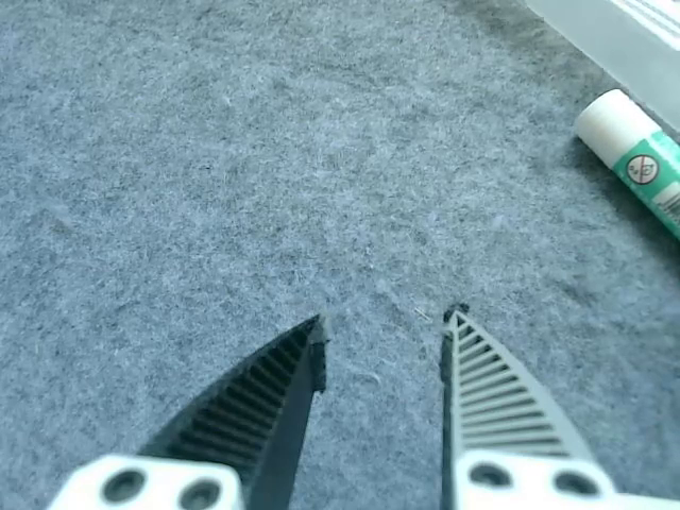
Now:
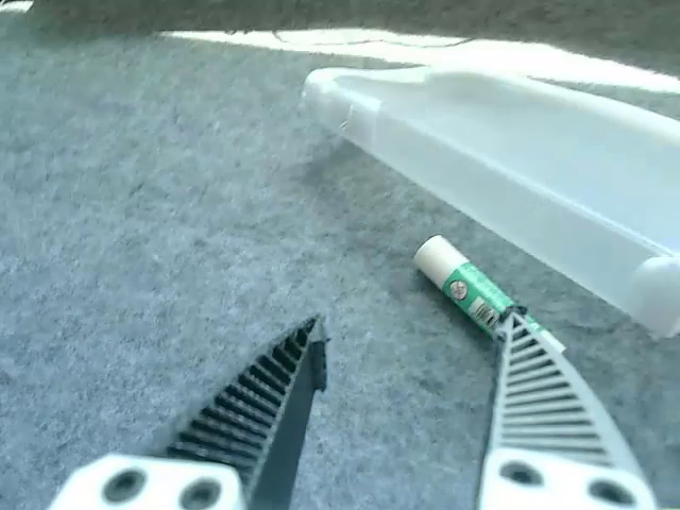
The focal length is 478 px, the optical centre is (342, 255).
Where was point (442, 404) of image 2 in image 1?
[594, 320]
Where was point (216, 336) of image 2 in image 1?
[297, 202]
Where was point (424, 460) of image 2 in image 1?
[561, 388]
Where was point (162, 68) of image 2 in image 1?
out of view
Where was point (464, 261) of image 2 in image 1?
[656, 130]
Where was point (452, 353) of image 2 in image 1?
[614, 255]
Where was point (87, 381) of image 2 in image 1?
[148, 240]
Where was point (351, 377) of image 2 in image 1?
[469, 271]
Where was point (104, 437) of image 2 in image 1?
[164, 307]
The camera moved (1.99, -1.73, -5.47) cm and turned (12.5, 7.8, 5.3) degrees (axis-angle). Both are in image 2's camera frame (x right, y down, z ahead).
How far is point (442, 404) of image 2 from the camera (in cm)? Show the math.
Match in image 1: (594, 320)
Lens distortion: small
With the camera's turn undone = (594, 320) rotated by (-12.5, -7.8, -5.3) degrees = (535, 403)
Shift in x = 535 - 442 = 93 px
Pixels from centre = 535 - 342 = 193 px
Depth = (focal length · move right - pixels from centre · move ahead) / shift = (478 · 1.99 - 193 · (-5.47)) / 93 = (951.22 - (-1055.71)) / 93 = 2006.93 / 93 = 21.6 cm
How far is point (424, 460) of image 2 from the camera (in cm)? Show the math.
Match in image 1: (561, 388)
Lens distortion: small
With the camera's turn undone = (561, 388) rotated by (-12.5, -7.8, -5.3) degrees = (517, 479)
Shift in x = 517 - 424 = 93 px
Pixels from centre = 517 - 342 = 175 px
Depth = (focal length · move right - pixels from centre · move ahead) / shift = (478 · 1.99 - 175 · (-5.47)) / 93 = (951.22 - (-957.25)) / 93 = 1908.47 / 93 = 20.5 cm
